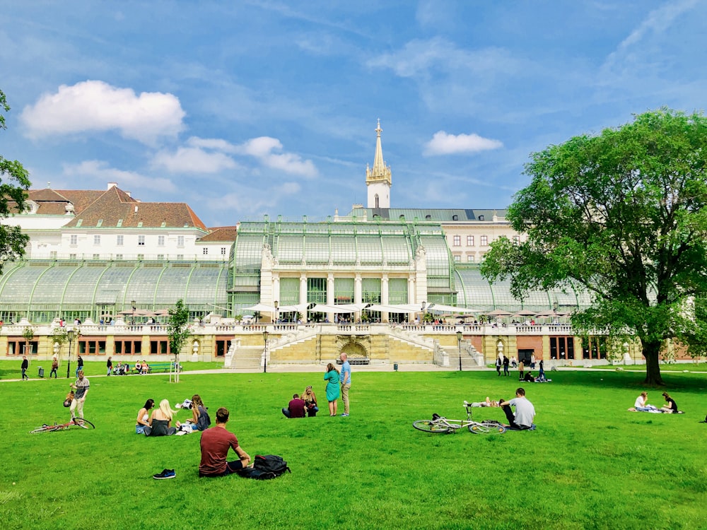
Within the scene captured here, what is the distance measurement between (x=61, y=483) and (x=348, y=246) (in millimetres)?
64881

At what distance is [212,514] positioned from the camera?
1091 cm

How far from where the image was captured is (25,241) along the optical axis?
130 feet

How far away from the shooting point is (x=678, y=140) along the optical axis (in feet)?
114

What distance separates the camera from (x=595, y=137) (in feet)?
125

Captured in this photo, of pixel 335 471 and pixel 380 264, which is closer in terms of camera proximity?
pixel 335 471

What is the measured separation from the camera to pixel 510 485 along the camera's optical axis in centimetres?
1257

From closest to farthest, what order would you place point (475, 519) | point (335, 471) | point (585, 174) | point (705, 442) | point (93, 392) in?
point (475, 519) < point (335, 471) < point (705, 442) < point (93, 392) < point (585, 174)

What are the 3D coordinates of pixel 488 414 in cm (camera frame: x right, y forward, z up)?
(521, 2180, -575)

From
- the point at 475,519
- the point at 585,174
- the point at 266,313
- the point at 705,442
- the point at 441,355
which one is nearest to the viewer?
the point at 475,519

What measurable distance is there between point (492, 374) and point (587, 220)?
45.4 ft

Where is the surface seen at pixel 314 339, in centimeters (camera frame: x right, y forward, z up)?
(-403, 5825, -767)

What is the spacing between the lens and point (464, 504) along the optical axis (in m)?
11.4

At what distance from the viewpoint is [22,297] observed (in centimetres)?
7225

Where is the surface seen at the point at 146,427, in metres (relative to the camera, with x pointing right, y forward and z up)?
(-6.90, 18.91, -5.41)

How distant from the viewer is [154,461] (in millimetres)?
15078

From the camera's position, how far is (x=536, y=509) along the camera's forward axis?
36.6 ft

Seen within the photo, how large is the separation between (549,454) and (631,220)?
25.7m

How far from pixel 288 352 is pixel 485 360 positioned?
69.8ft

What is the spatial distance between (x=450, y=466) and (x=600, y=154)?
2912cm

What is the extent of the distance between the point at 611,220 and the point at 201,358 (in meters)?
44.9

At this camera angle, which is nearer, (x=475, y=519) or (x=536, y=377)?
(x=475, y=519)

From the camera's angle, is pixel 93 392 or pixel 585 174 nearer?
pixel 93 392
